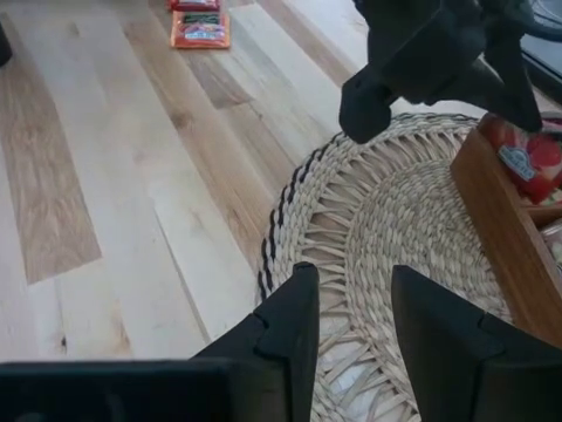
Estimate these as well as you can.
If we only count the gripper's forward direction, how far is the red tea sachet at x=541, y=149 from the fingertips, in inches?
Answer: ~6.8 inches
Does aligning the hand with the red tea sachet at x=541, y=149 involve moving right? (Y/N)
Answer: Y
